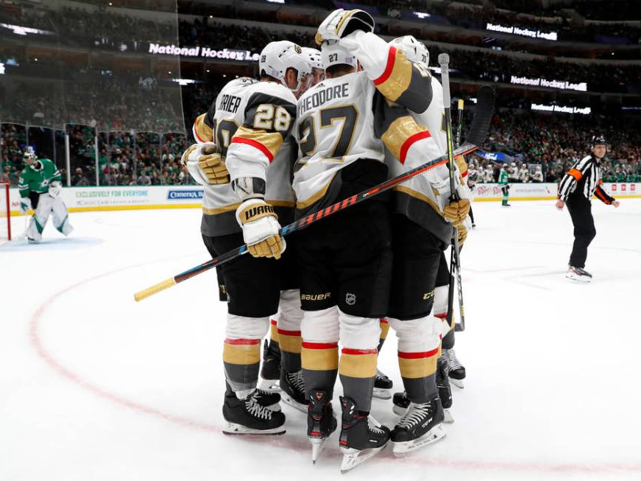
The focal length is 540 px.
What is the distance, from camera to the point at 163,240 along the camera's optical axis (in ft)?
26.6

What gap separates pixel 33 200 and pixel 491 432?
300 inches

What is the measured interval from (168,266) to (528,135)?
27399mm

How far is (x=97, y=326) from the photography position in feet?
12.2

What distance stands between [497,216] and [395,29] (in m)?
18.8

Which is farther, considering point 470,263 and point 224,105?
point 470,263

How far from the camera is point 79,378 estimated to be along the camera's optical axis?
2.75 meters

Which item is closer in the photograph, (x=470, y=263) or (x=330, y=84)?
(x=330, y=84)

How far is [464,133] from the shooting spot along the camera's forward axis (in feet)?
95.1

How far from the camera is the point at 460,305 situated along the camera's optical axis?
240cm

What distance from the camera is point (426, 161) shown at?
1888 mm

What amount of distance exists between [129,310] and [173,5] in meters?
11.0

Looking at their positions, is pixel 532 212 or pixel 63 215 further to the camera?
pixel 532 212

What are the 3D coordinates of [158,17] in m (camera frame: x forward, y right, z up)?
(12.75, -3.78, 5.21)

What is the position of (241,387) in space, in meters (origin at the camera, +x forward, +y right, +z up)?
(2.15, -0.31, -0.58)

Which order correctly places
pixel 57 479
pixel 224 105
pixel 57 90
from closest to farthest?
1. pixel 57 479
2. pixel 224 105
3. pixel 57 90

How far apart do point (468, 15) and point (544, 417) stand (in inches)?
1228

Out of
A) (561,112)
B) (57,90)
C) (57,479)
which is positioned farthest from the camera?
(561,112)

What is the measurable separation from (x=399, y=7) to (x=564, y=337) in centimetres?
2707

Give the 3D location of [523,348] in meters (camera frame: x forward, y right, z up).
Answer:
(3.20, 1.20, -0.64)

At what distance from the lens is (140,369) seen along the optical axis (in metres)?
2.89

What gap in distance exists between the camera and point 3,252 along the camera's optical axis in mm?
7046

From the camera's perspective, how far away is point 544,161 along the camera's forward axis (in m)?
27.1
